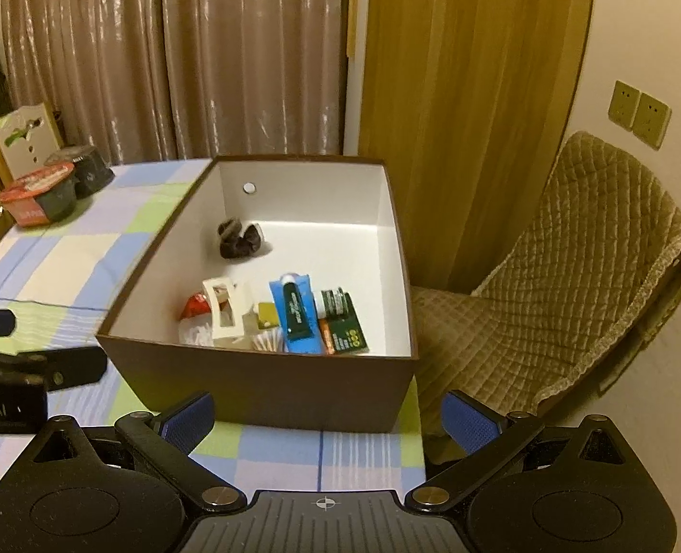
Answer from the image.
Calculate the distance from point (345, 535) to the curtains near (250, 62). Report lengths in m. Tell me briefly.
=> About 1.682 m.
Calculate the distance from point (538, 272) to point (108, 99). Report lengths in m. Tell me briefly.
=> About 1.890 m.
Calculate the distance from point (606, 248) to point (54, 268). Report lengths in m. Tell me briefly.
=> About 0.956 m.
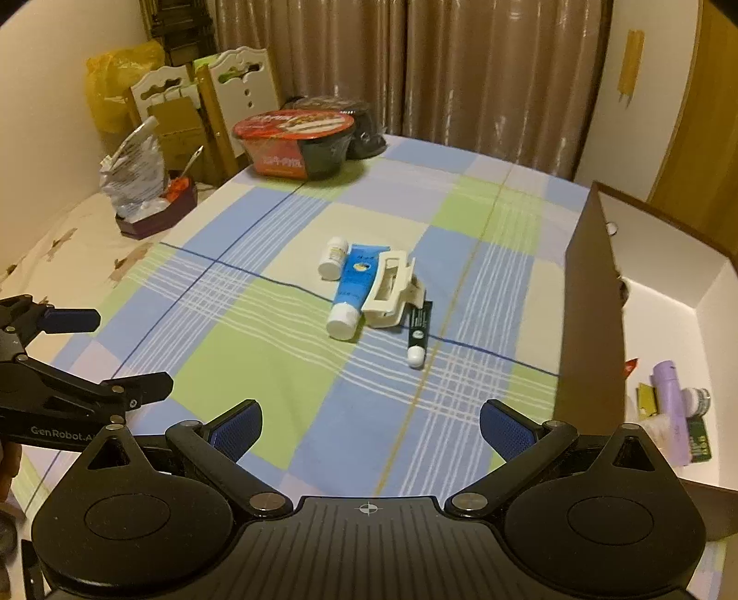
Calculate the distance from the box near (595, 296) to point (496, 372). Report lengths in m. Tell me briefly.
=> About 0.114 m.
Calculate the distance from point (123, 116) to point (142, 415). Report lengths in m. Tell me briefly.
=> About 1.423 m.
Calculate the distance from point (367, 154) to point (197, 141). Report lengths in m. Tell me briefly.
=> About 0.797 m.
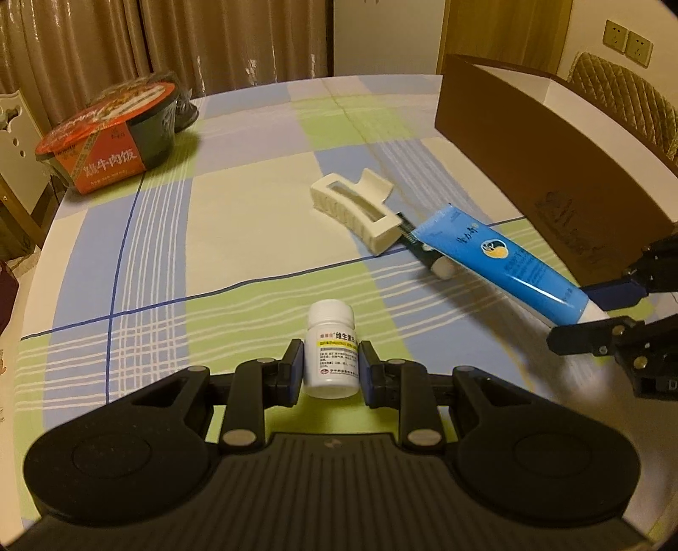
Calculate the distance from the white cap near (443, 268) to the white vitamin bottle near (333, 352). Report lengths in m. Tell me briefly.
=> About 0.131 m.
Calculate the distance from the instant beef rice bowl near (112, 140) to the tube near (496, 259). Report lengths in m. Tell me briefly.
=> About 0.384 m.
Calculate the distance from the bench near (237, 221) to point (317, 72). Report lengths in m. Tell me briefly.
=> About 1.319 m.
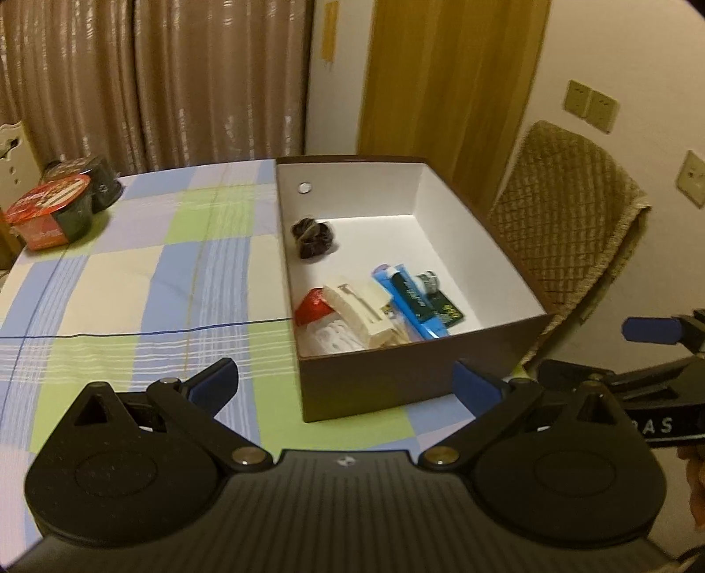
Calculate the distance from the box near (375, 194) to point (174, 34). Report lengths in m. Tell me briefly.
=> About 1.310 m.
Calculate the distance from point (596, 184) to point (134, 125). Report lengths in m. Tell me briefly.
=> About 1.754 m.
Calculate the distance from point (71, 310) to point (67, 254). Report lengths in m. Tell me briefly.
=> About 0.152 m.
